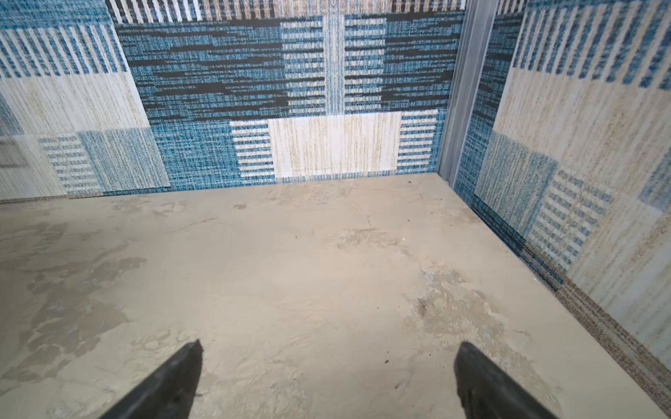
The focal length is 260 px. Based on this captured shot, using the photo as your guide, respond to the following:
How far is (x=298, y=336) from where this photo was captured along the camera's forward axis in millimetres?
241

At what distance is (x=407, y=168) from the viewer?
554mm

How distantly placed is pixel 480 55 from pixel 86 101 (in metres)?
0.67

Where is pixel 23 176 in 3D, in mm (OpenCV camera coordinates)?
(-589, -58, 468)

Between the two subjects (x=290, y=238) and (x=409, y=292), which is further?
(x=290, y=238)

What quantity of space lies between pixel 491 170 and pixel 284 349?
0.41 meters

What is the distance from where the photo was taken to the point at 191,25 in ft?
1.31

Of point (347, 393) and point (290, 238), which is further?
point (290, 238)

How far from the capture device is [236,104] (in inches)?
18.15

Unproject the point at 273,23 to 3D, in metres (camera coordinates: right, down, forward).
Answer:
(-0.099, -0.277, 0.410)

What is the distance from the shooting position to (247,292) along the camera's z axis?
283 millimetres

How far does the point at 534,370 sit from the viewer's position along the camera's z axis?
0.22 meters

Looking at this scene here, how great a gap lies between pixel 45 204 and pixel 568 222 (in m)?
0.81

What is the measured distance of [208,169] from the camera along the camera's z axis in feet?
1.67

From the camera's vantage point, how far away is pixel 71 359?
8.74 inches

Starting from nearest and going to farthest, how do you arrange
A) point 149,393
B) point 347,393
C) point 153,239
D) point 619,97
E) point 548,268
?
1. point 149,393
2. point 347,393
3. point 619,97
4. point 548,268
5. point 153,239

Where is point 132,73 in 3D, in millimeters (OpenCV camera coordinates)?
(-335, -210, 419)

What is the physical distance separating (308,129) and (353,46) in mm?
151

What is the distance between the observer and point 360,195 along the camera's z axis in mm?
452

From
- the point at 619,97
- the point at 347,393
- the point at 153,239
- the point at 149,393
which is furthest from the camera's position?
the point at 153,239

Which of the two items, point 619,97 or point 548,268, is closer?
point 619,97

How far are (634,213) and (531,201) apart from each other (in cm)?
11.4

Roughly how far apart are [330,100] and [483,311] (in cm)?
38.8
